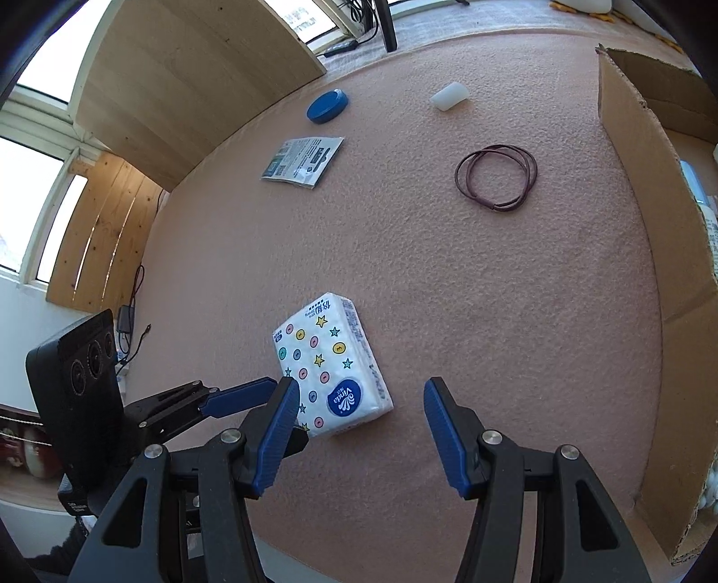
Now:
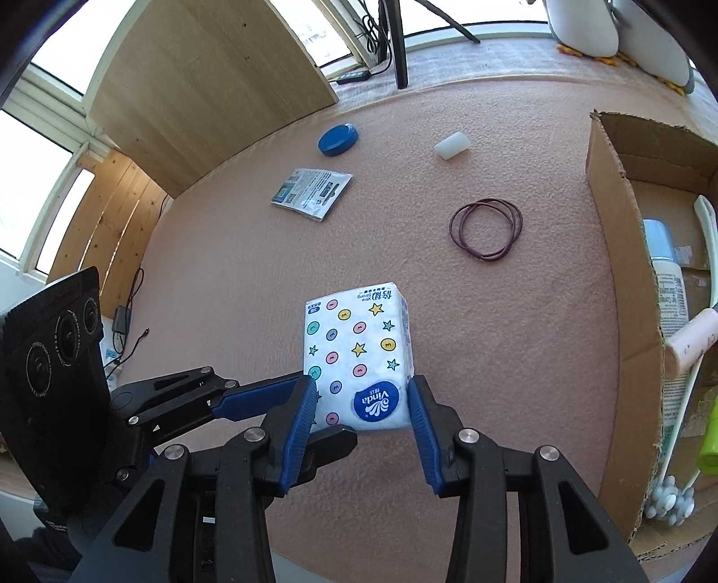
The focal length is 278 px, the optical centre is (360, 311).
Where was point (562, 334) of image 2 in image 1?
[596, 291]
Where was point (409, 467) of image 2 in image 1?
[425, 460]
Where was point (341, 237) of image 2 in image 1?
[335, 202]
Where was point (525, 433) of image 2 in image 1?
[562, 413]
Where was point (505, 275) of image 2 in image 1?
[524, 225]
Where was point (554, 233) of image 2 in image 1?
[574, 178]
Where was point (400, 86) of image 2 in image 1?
[389, 50]
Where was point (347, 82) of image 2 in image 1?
[334, 53]
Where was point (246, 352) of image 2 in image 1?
[241, 337]
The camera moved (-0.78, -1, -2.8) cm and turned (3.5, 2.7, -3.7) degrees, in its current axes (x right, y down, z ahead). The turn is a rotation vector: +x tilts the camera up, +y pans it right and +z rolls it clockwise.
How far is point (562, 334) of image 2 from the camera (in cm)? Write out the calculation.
In image 1: (596, 291)
Lens distortion: too large to triangulate
Estimated depth ~ 13.8 cm
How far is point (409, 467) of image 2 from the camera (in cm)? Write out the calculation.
In image 1: (425, 460)
Lens distortion: too large to triangulate
Estimated depth ~ 15.9 cm
